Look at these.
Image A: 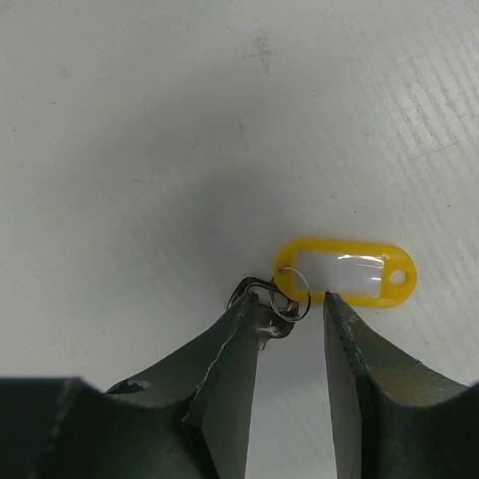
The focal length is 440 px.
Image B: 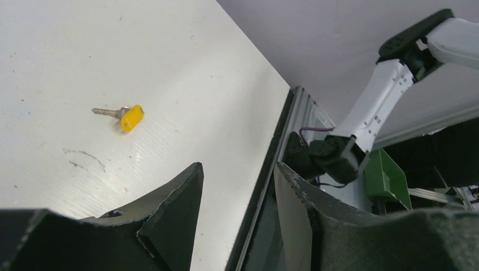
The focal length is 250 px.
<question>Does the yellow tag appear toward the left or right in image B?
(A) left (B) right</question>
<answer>A</answer>
